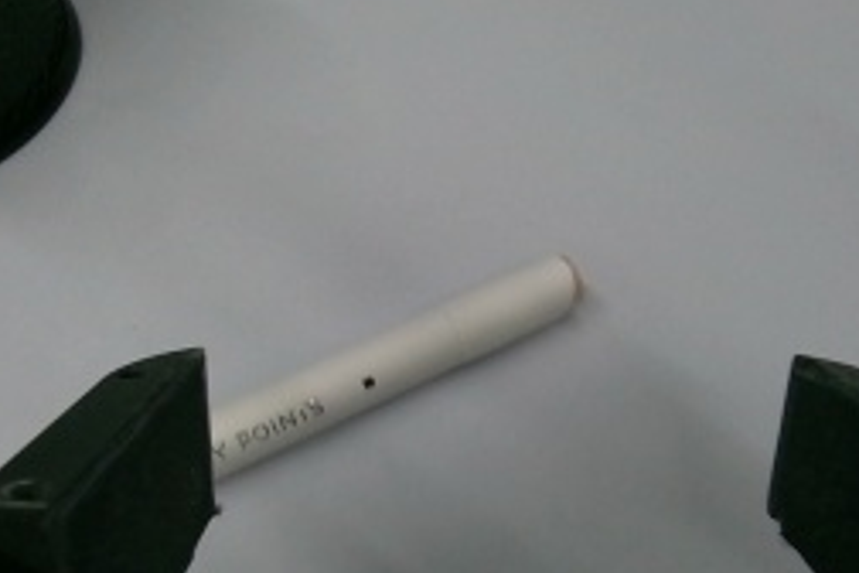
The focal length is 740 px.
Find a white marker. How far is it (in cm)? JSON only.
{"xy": [516, 305], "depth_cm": 14.7}
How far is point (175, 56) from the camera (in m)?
0.19
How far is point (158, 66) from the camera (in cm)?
19.0
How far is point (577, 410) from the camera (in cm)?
14.8
